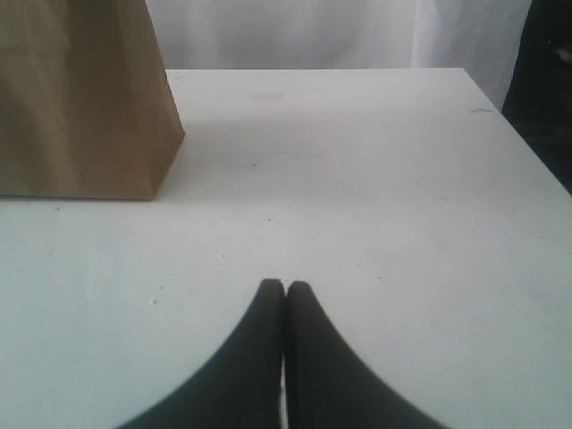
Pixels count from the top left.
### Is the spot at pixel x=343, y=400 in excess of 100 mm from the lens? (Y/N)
N

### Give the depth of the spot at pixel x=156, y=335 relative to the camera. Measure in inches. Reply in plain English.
The distance between the lens and the spot at pixel x=156, y=335 is 11.7 in.

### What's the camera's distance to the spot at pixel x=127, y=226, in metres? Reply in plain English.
Measured from the camera, the spot at pixel x=127, y=226 is 0.395 m away.

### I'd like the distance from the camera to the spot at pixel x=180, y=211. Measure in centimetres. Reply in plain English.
In this image, the depth of the spot at pixel x=180, y=211 is roughly 41.0 cm.

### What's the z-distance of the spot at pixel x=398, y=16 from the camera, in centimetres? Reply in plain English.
In camera coordinates, the spot at pixel x=398, y=16 has a depth of 72.0 cm.

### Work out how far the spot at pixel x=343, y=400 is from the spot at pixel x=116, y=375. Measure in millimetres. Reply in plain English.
The real-world distance between the spot at pixel x=343, y=400 and the spot at pixel x=116, y=375 is approximately 251 mm.

